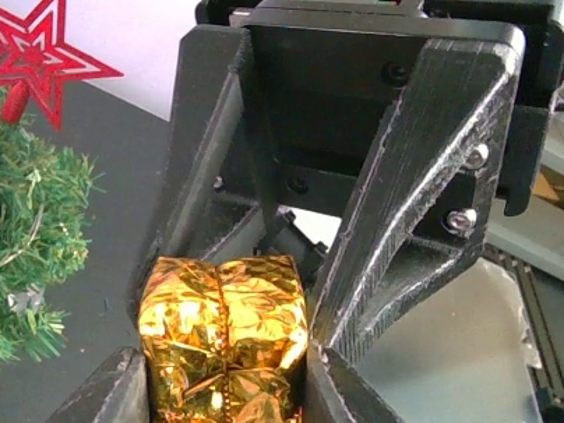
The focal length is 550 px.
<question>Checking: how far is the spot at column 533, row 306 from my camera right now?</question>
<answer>roughly 102.1 cm</answer>
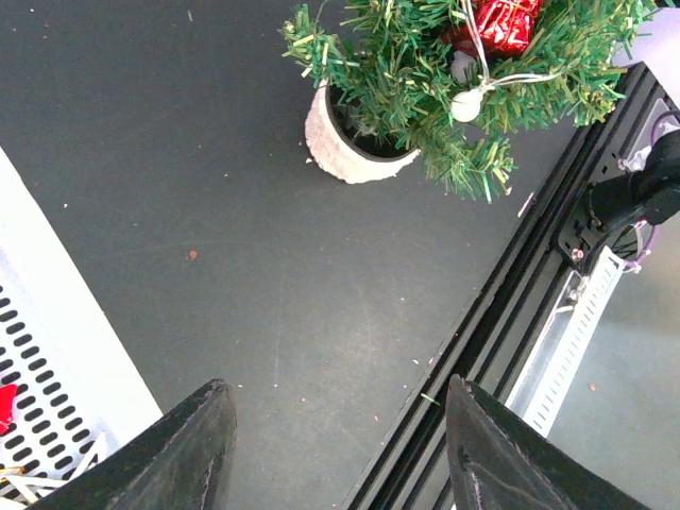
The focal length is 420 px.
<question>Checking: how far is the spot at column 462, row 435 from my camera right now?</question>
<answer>roughly 8.4 cm</answer>
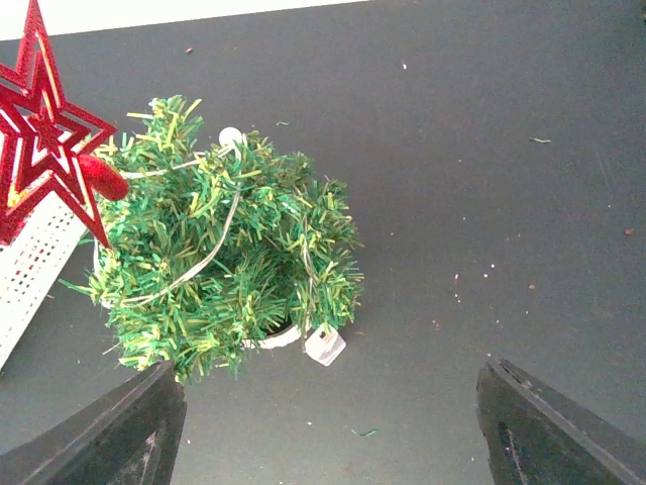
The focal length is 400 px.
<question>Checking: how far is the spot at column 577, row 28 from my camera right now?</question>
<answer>roughly 52.6 cm</answer>
